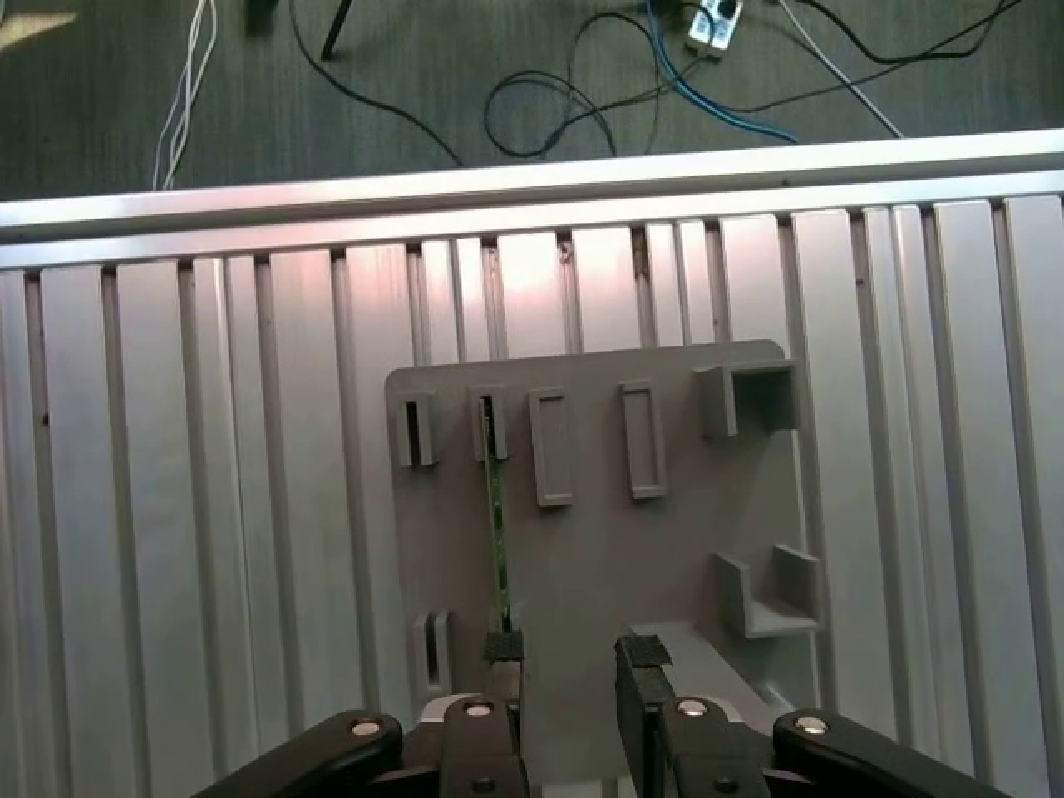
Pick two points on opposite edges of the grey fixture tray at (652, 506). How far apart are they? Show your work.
True span ≈ 20.3 cm
Edge pixels: (404, 581), (800, 549)
Span in the image = √((800 - 404)² + (581 - 549)²) = 397 px
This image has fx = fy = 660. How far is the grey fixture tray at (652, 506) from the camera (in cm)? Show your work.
Distance from the camera = focal length · true span / span in the image = 660 · 20.3 / 397 = 33.7 cm
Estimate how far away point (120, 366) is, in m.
0.344
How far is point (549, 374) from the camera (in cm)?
33.6
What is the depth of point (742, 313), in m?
0.349
